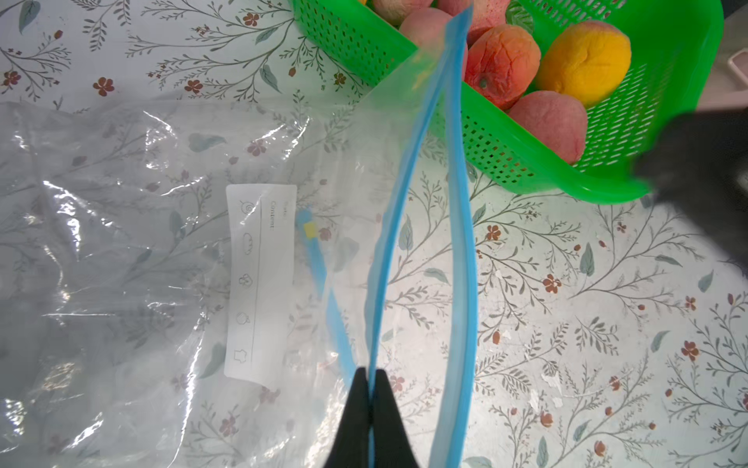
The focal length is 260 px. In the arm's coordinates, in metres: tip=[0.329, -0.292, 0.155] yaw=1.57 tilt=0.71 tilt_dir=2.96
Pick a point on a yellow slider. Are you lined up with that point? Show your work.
Yellow slider: pixel (310, 231)
Spot straight below the gripper: (349, 335)
Offset right in the image ≈ -0.037 m
Offset up in the image ≈ 0.083 m
Image right, in the arm's axes = (cos(yaw), sin(yaw)) = (cos(1.57), sin(1.57)) = (0.001, 1.000)
Image up, in the arm's axes = (-sin(yaw), cos(yaw)) = (-1.000, 0.001)
Move = offset right · image right + offset up · image up = -0.037 · (0.001, 1.000) + 0.083 · (-1.000, 0.001) = (-0.083, -0.037) m
Goal = tip + move = (0.329, -0.292) + (-0.083, -0.037) = (0.246, -0.329) m
Distance to move = √((-0.083)² + (-0.037)²) = 0.091 m
Lined up (within 0.02 m)? 0.091 ≥ 0.02, so no
